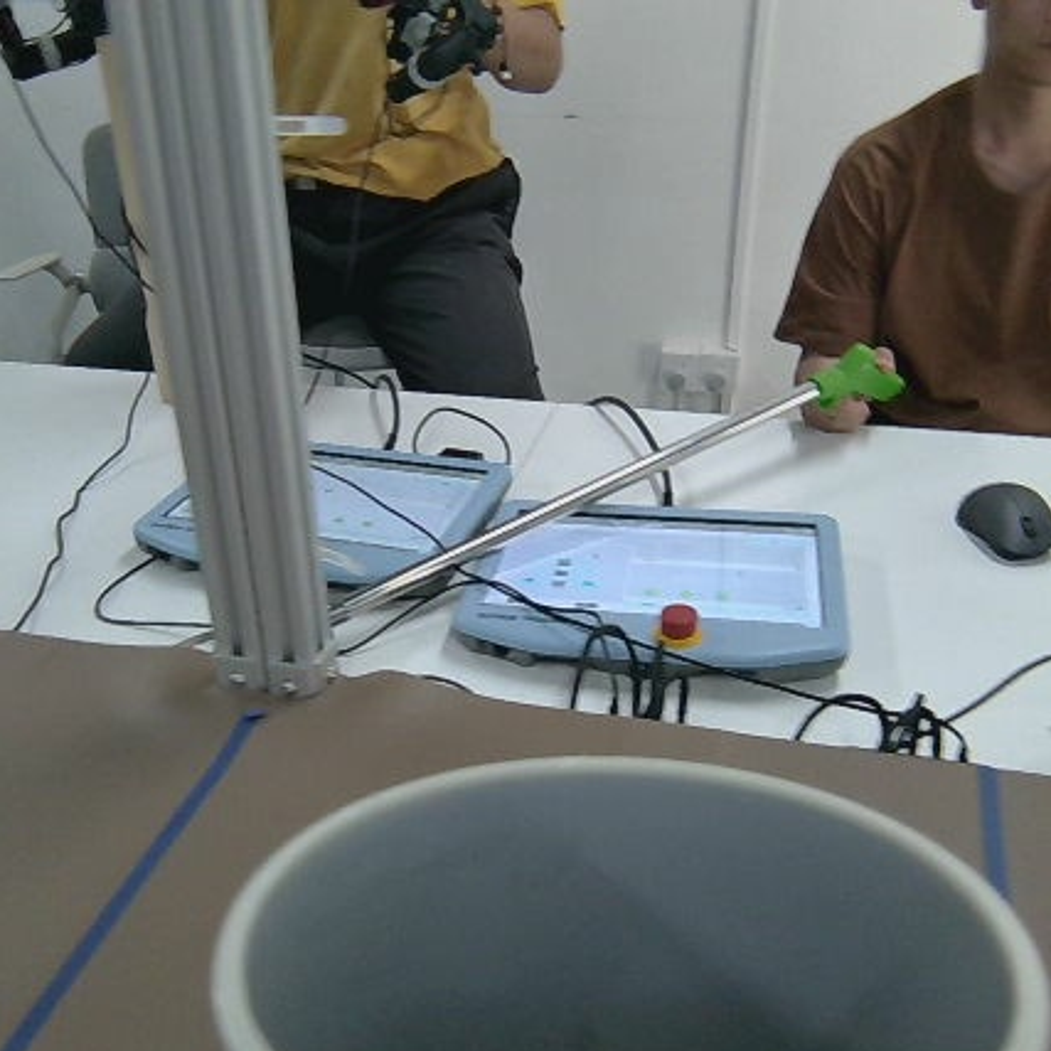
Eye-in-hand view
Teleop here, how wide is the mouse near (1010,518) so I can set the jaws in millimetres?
About 89mm
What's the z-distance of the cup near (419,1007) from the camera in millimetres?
About 159mm
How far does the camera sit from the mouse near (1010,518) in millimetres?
About 994mm
